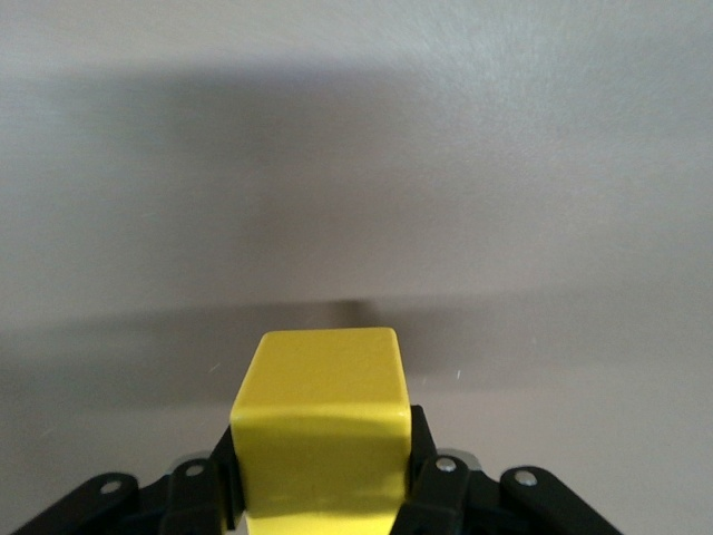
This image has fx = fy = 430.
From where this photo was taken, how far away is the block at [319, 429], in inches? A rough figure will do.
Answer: about 4 in
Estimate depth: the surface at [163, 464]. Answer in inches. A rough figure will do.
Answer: about 9 in
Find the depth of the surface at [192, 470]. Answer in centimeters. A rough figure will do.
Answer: about 11 cm
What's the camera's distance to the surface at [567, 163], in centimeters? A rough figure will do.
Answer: about 16 cm
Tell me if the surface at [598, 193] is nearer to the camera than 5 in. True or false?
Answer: false
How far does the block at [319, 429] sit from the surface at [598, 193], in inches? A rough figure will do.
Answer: about 5 in
